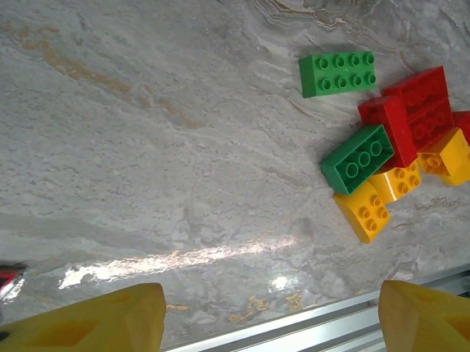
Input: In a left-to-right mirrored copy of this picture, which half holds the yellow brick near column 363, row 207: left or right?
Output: left
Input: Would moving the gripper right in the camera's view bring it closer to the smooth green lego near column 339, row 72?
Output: yes
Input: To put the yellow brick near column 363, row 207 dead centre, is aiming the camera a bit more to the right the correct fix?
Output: yes
